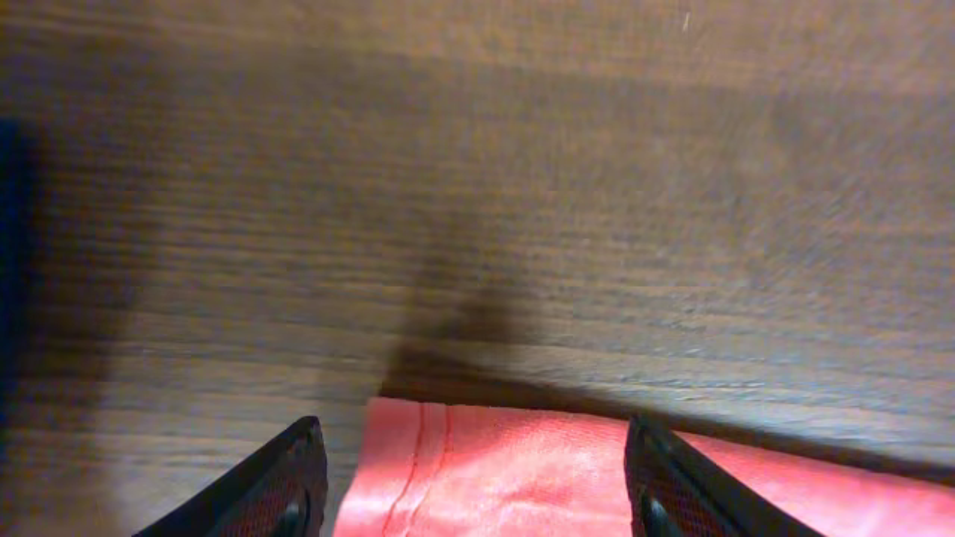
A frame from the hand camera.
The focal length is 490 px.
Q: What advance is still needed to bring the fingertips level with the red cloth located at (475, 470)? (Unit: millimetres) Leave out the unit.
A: 12
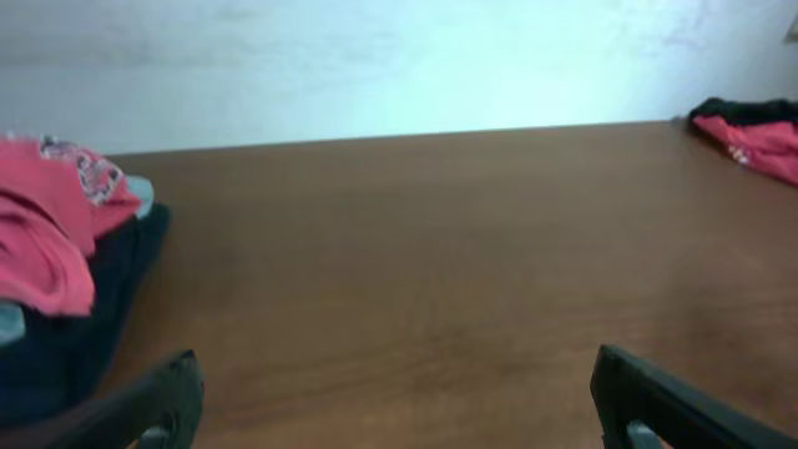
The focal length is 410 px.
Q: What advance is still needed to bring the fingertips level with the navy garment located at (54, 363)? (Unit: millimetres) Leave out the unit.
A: 108
